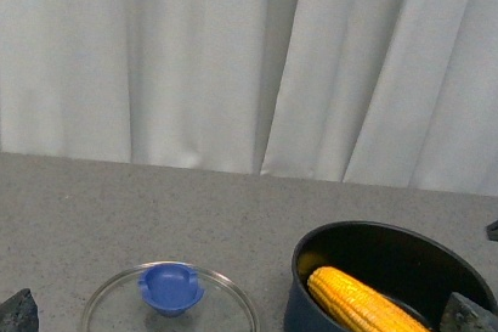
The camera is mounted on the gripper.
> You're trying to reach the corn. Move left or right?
right
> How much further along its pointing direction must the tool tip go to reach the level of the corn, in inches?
9.7 inches
